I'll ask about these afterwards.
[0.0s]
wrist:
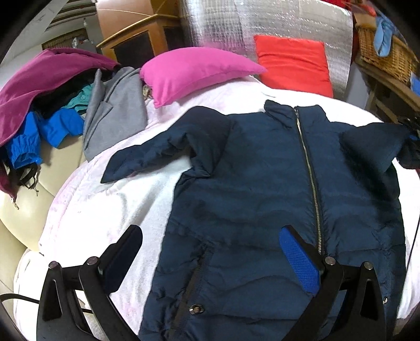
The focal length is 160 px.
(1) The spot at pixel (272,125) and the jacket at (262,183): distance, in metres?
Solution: ~0.172 metres
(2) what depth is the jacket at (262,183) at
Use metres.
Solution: 0.261 metres.
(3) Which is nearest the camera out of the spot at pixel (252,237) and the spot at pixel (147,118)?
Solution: The spot at pixel (252,237), it seems.
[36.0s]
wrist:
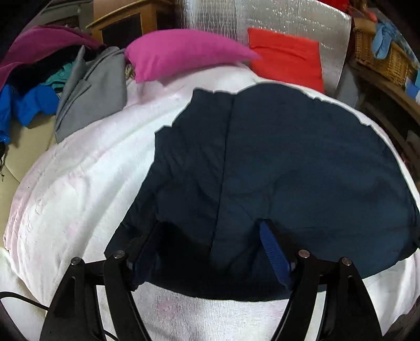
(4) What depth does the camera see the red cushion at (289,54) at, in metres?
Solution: 0.526 metres from the camera.
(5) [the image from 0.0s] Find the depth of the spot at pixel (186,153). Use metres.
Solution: About 0.354 metres.
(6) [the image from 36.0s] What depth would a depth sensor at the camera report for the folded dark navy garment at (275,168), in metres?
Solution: The depth is 0.128 metres.
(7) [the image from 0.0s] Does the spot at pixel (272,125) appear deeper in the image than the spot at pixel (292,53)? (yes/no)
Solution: No
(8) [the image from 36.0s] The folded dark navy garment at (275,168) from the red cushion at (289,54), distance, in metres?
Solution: ~0.782 metres
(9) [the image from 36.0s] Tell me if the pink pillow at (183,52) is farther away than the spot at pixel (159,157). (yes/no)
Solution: Yes
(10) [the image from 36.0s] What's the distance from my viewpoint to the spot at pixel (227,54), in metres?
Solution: The depth is 0.368 metres.
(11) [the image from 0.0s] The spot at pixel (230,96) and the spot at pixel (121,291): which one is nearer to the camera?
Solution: Closer: the spot at pixel (121,291)
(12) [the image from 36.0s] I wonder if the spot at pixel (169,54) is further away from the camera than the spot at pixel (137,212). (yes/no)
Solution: Yes
